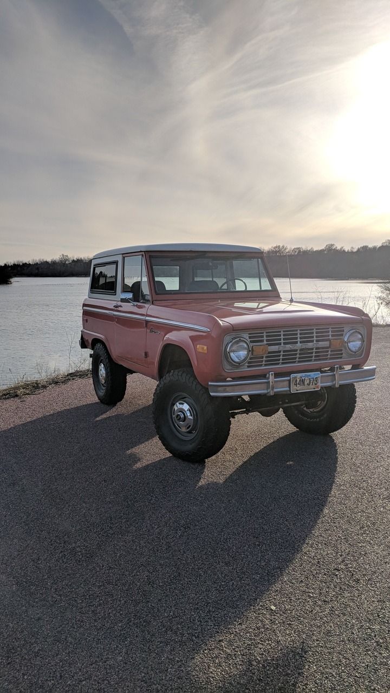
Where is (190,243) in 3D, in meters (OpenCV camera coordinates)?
(-0.06, -1.27, 5.58)

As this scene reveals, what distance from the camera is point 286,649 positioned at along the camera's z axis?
219cm

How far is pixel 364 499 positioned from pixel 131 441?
2.53 m

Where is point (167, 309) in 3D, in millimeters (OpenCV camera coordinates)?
(-290, -380, 4719)

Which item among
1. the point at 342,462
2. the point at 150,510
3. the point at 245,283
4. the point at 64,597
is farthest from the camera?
the point at 245,283

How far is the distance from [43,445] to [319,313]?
3303 mm

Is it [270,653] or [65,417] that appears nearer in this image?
[270,653]

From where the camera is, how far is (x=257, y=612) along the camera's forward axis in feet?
8.00

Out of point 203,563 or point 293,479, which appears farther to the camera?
point 293,479

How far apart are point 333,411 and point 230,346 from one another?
1.70 m

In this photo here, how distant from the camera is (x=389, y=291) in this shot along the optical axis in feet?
82.2

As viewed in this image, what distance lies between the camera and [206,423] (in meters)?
4.09

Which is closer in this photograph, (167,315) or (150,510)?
(150,510)

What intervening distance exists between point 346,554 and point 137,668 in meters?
1.53

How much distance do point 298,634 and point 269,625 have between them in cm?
15

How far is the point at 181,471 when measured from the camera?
4258mm

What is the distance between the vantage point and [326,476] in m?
4.10

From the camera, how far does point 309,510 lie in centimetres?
351

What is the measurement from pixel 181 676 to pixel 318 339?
3103 millimetres

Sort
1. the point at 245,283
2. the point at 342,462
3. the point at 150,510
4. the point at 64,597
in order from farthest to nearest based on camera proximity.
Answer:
the point at 245,283 > the point at 342,462 > the point at 150,510 > the point at 64,597

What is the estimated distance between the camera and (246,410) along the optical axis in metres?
4.35

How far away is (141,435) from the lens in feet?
17.4

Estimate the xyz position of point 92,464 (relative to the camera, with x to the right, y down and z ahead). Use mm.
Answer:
(-1011, 1161, 4469)
